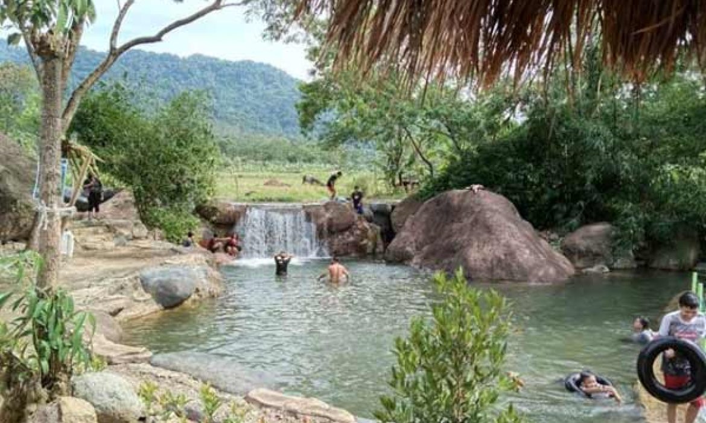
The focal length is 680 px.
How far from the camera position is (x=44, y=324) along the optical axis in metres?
3.82

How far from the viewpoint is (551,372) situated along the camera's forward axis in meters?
8.42

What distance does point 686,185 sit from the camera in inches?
688

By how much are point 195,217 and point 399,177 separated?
37.4ft

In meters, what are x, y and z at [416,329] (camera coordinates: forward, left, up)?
(3.12, -0.29, -0.54)

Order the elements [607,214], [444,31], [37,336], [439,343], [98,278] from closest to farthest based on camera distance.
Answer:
[444,31], [439,343], [37,336], [98,278], [607,214]

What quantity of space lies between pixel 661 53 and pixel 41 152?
141 inches

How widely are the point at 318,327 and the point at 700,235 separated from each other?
13128mm

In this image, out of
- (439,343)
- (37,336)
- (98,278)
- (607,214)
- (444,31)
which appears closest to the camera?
(444,31)

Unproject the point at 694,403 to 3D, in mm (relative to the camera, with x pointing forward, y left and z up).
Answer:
(5492, -2778, -1562)

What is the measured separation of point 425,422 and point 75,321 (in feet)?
6.87

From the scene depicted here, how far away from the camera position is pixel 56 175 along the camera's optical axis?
4.23 meters

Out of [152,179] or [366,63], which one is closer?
[366,63]

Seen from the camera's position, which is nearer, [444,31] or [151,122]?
[444,31]

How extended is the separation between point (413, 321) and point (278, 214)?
58.3 feet

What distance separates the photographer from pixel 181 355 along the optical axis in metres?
7.57

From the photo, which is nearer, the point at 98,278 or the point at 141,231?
the point at 98,278

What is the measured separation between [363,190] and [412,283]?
13579mm

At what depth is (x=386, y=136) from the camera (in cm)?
2502

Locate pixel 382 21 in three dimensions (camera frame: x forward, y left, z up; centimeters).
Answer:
(209, -9, 59)

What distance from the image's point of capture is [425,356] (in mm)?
3135

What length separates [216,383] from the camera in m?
6.68

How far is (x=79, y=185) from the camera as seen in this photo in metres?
4.60
